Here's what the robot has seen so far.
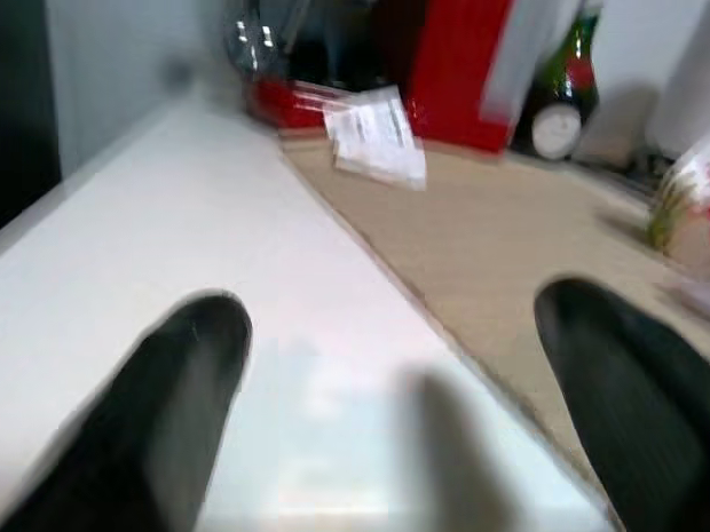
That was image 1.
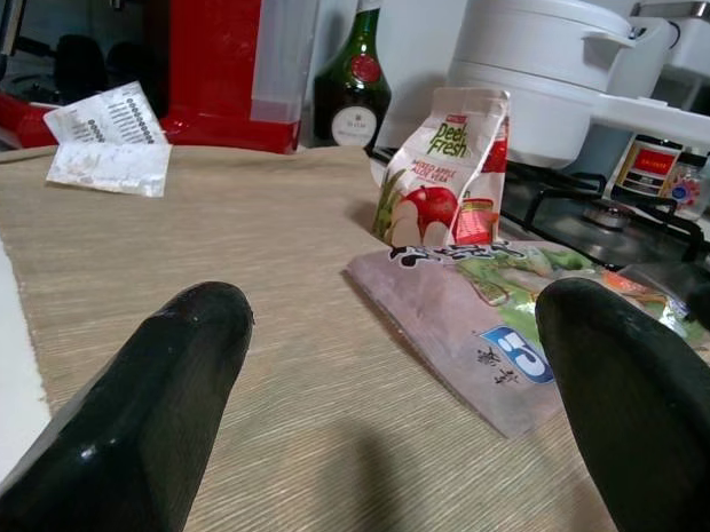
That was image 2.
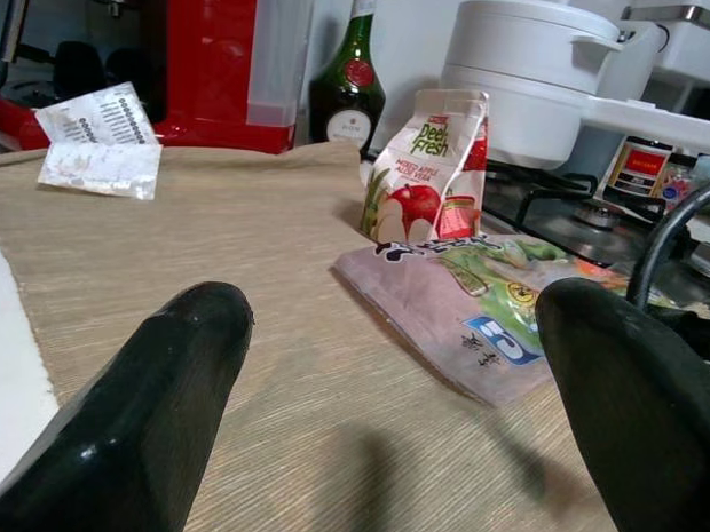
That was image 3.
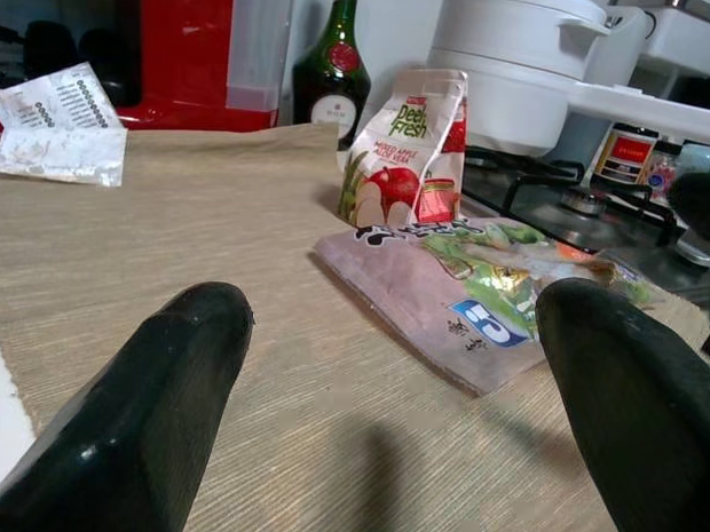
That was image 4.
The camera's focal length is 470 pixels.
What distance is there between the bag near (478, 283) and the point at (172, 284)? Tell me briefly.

About 5.6 in apart.

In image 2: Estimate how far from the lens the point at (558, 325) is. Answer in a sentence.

I'd say 3.6 in.

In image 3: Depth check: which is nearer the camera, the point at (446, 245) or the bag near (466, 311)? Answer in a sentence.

That would be the bag near (466, 311).

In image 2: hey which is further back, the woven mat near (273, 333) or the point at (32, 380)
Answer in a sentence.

That would be the woven mat near (273, 333).

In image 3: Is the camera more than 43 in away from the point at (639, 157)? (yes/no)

no

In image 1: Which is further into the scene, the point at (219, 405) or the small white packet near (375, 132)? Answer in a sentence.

The small white packet near (375, 132) is deeper.

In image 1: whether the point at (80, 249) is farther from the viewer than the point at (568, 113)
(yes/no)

no

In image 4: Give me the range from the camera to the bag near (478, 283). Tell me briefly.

Close to 8.8 in.

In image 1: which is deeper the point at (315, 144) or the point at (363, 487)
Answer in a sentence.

My answer is the point at (315, 144).

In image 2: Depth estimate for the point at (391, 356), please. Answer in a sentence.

I'd estimate 7.9 in.

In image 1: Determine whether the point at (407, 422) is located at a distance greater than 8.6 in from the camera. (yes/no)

no

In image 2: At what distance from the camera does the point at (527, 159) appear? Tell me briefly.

20.8 in, roughly.

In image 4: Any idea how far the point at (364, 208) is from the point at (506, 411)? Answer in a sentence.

The distance is about 7.0 in.

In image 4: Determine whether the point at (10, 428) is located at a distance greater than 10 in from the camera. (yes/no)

no

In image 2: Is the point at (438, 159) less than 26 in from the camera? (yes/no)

yes

